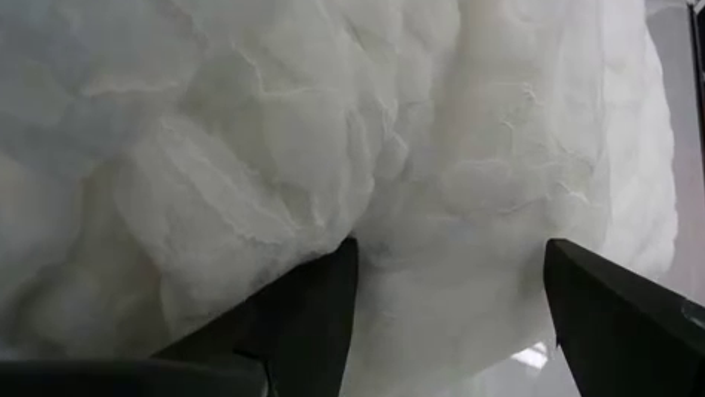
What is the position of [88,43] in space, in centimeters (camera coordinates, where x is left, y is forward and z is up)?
(5.0, 9.5, 2.9)

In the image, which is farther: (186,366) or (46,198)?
(46,198)

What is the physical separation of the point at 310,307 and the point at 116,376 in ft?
0.132

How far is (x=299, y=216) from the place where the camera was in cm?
10.4

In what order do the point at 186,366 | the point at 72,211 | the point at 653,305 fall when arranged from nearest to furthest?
the point at 186,366
the point at 653,305
the point at 72,211

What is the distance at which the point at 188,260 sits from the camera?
94 mm

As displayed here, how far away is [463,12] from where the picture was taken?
0.402ft

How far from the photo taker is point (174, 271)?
9.3cm

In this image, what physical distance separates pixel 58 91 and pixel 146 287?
40 mm

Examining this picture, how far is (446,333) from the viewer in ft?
0.413

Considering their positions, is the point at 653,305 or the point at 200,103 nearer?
the point at 653,305

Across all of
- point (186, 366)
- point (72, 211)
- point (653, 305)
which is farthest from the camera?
point (72, 211)

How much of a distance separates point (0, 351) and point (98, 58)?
0.054 m

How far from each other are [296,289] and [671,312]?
57mm

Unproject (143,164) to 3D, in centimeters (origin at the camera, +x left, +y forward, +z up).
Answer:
(3.9, 9.6, 0.7)

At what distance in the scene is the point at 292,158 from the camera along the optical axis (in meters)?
0.103

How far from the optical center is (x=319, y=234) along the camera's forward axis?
10.6cm

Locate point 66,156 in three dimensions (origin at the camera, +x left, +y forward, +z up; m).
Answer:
(0.053, 0.094, 0.008)

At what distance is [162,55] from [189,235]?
1.42 inches

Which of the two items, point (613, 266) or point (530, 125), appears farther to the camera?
point (530, 125)

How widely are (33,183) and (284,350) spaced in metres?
0.059

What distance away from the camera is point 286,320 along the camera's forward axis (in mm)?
70

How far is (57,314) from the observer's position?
0.091 meters
